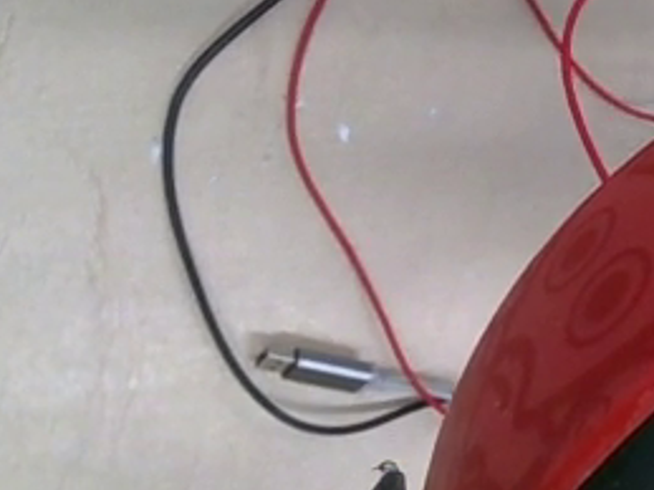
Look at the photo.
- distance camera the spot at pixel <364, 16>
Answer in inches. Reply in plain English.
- Along the camera's viewing axis, the spot at pixel <364, 16> is 16.8in out.
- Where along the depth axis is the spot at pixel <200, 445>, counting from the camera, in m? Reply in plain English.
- The spot at pixel <200, 445> has a depth from the camera of 0.444m.
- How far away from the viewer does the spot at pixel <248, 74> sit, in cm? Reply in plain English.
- The spot at pixel <248, 74> sits 41.8cm from the camera.
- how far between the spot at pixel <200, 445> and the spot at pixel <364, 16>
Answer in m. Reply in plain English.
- Taking depth into account, the spot at pixel <200, 445> and the spot at pixel <364, 16> are 0.180m apart.
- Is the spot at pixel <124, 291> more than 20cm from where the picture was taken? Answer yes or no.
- yes
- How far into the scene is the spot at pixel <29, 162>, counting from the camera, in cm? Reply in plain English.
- Relative to the camera, the spot at pixel <29, 162> sits at a depth of 39.8cm.
